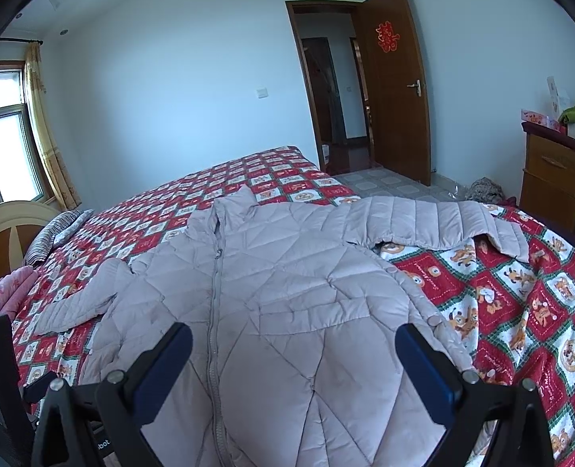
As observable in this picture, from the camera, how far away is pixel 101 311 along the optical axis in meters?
0.36

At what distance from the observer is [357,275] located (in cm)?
27.2

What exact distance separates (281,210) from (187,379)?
0.39 metres

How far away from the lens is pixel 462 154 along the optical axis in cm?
150.1

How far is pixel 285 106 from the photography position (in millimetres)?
2118

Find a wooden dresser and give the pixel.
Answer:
(570, 182)

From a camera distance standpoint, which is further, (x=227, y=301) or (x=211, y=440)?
(x=227, y=301)

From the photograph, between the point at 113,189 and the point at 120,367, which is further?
the point at 113,189

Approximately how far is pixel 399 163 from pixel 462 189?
0.86 metres

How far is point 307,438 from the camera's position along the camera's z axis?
141 millimetres

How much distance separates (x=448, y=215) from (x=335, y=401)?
0.34 meters

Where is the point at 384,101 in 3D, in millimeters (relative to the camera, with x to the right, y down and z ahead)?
(991, -1399, 2158)

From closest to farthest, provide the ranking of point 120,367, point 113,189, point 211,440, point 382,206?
point 211,440
point 120,367
point 382,206
point 113,189

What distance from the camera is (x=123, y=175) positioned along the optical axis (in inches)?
77.53

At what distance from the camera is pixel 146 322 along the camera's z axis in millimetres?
298

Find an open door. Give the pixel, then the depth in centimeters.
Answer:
(399, 103), 193.2 centimeters

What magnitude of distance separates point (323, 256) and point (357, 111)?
4.26 metres

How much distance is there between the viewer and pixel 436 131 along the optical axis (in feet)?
5.62

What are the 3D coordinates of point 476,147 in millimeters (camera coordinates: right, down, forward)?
(1376, -674, 1330)
